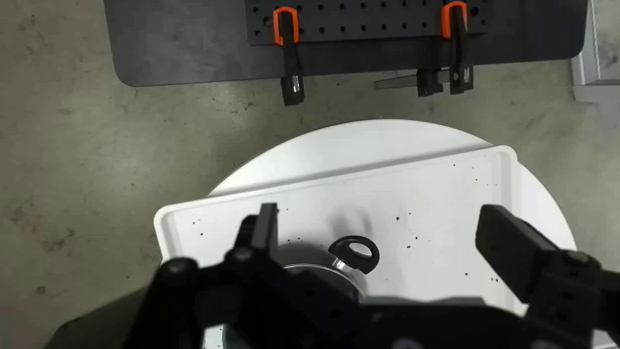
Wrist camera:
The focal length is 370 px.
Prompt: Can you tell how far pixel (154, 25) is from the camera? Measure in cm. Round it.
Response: About 44 cm

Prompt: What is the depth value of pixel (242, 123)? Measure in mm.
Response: About 1440 mm

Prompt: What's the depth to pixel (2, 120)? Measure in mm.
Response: About 1353 mm

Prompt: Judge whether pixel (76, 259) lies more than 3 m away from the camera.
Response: No

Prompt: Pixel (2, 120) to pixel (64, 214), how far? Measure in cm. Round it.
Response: About 41 cm

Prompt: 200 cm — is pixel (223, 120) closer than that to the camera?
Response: Yes

